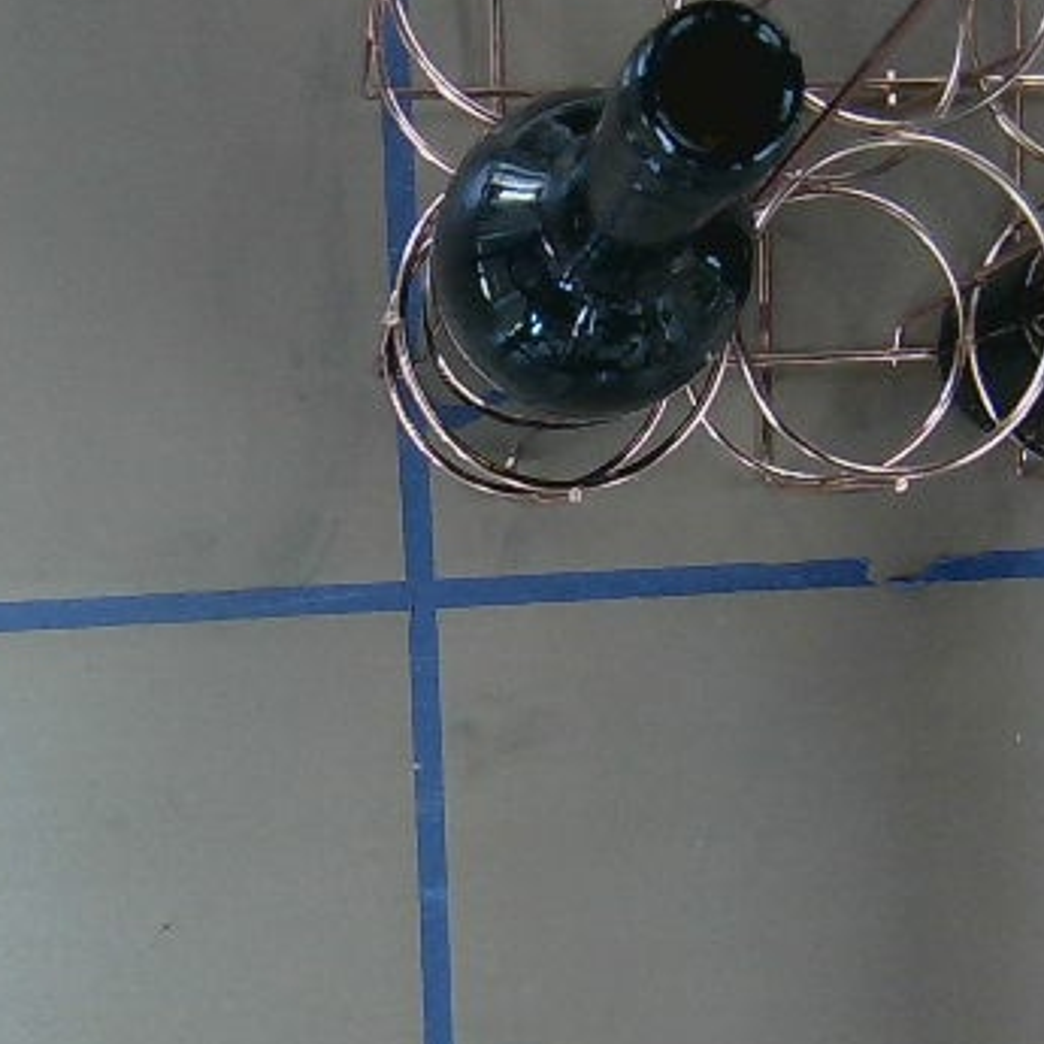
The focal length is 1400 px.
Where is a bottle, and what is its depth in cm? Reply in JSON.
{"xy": [594, 240], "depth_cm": 27.3}
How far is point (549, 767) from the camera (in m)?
0.482
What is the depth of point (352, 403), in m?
0.465
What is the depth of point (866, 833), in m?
0.490
